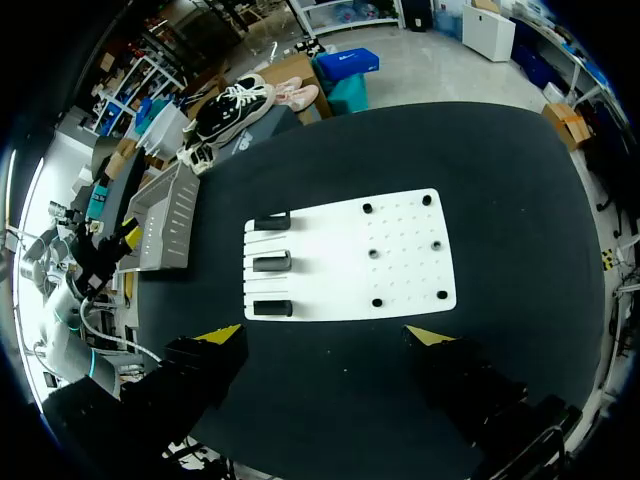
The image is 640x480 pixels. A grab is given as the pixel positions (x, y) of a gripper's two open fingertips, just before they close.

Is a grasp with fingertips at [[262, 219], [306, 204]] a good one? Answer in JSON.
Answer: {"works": false, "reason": "slips"}

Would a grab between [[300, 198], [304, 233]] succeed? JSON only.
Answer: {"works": false, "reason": "slips"}

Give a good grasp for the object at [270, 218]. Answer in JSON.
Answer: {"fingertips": [[277, 212], [277, 238]]}

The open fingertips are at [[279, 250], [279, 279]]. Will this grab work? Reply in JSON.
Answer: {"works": true}

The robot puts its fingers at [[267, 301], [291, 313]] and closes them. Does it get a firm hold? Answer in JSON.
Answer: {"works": false, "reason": "too_narrow"}

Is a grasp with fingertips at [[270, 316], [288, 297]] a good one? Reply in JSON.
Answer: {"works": false, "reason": "too_narrow"}

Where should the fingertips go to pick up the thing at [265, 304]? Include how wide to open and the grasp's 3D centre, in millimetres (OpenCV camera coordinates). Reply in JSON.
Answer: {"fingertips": [[278, 292], [279, 321]], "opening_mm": 41, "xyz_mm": [-63, 78, 279]}

